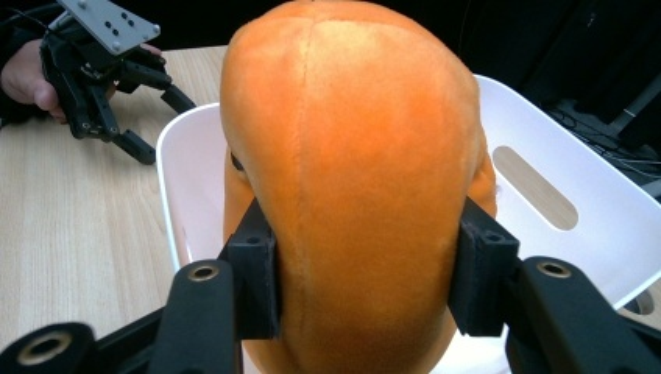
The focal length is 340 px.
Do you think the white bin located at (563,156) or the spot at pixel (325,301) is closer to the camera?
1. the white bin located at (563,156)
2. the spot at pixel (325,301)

2.

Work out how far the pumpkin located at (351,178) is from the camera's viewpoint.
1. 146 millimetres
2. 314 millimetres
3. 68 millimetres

3.

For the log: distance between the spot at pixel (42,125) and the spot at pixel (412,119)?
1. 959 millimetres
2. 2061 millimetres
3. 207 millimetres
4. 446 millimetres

4.

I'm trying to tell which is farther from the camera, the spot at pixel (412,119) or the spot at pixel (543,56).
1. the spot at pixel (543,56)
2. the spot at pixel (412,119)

1.

